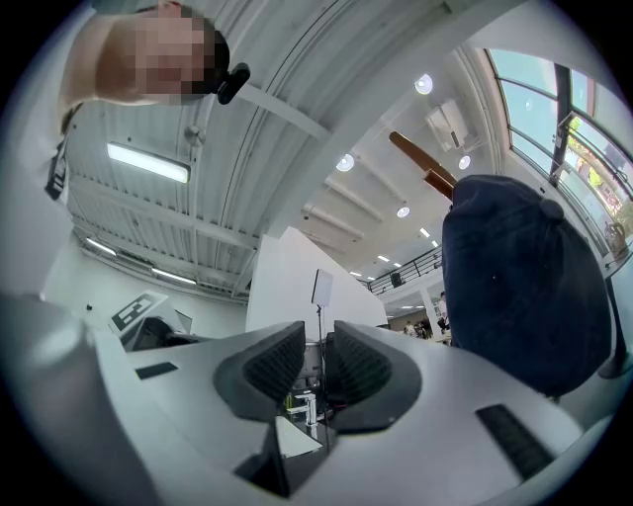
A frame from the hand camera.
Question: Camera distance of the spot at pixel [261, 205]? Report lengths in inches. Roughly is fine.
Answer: Looks like 81 in.

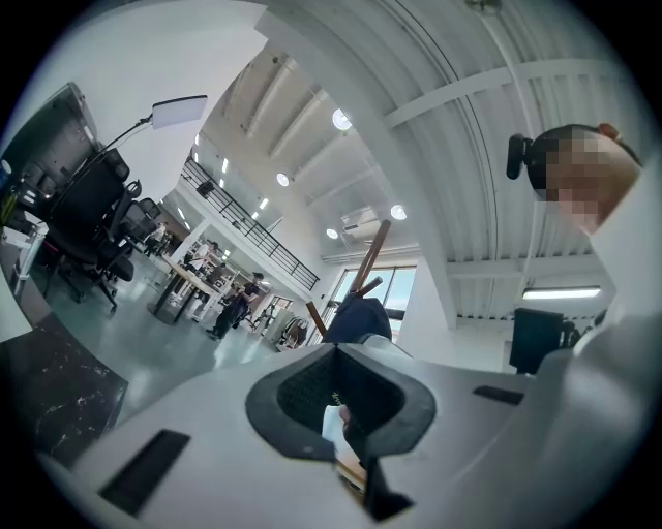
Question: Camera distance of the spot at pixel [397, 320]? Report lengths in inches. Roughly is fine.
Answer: Looks like 171 in.

